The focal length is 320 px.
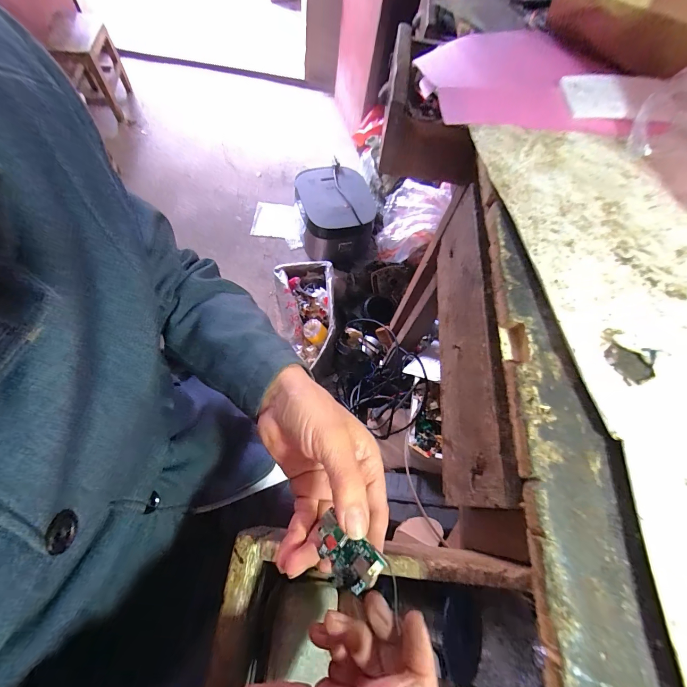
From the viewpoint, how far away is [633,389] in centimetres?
23.7

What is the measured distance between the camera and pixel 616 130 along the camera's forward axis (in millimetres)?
380

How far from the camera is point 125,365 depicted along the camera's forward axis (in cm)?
21.5

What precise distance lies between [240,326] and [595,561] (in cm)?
31.1

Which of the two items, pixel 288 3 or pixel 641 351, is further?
pixel 288 3

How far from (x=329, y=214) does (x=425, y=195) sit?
0.328 m

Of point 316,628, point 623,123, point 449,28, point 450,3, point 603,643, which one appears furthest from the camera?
point 449,28

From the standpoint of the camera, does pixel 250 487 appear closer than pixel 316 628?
No

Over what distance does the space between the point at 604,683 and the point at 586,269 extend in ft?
0.921

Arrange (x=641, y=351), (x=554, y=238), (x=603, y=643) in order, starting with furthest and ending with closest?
(x=554, y=238) → (x=641, y=351) → (x=603, y=643)

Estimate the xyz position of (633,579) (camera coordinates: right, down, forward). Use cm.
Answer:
(16.8, 13.7, 18.7)

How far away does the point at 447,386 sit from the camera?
41.9 cm

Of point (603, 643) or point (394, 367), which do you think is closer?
point (603, 643)

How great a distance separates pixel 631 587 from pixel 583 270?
0.232 m

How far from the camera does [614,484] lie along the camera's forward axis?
0.210m

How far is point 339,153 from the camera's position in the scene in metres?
1.487

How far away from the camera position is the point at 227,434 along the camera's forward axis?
0.431 m

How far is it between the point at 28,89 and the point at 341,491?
28.6cm

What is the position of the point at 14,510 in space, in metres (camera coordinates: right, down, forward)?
(-0.153, 0.077, 0.149)

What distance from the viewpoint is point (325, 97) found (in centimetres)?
148.7

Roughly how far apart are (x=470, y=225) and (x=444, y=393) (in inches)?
8.98

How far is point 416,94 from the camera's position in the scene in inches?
20.86

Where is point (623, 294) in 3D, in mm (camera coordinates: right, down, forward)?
(244, -43, 279)
